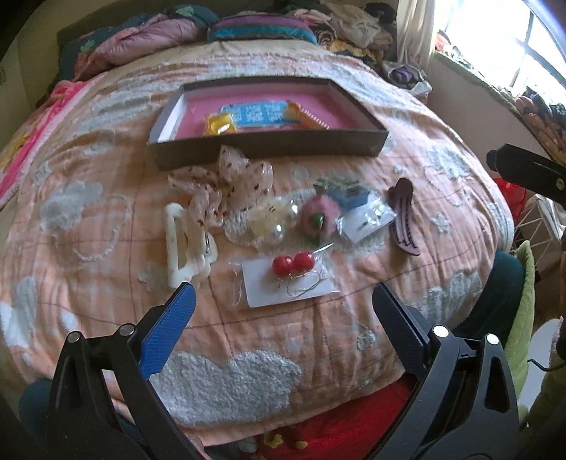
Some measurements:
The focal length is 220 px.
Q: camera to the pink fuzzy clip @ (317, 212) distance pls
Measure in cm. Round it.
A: 18 cm from the camera.
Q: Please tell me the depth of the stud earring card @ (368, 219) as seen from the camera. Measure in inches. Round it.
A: About 8 in from the camera.
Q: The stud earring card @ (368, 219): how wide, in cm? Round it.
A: I'd put it at 3 cm.
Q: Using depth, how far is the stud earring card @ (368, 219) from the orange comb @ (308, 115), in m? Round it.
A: Around 0.18 m, point to point.
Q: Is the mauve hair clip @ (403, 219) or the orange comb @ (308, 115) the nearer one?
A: The mauve hair clip, I think.
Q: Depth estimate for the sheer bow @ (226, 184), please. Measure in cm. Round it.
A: Roughly 19 cm from the viewpoint.
